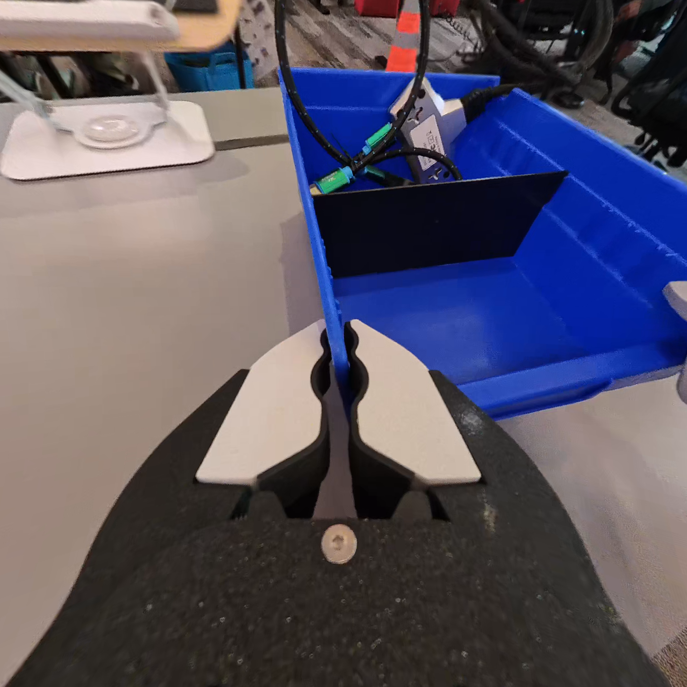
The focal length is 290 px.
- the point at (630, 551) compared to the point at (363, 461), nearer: the point at (363, 461)
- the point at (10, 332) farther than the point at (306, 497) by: 4.3 cm
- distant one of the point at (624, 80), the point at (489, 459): the point at (624, 80)
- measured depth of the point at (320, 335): 11.2 cm
